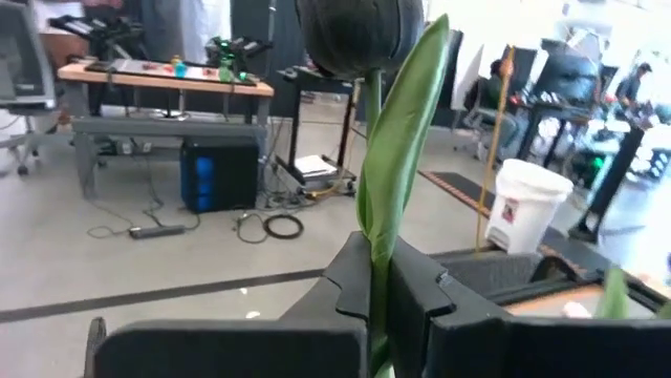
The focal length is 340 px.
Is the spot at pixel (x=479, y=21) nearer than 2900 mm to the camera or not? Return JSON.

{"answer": false}

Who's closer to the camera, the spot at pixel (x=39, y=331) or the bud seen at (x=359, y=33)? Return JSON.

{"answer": "bud seen at (x=359, y=33)"}

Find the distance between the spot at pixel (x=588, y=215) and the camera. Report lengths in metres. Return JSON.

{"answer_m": 2.852}

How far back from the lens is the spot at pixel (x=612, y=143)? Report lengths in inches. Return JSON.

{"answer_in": 149.7}

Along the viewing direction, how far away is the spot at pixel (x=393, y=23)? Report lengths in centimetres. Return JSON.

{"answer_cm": 9.3}

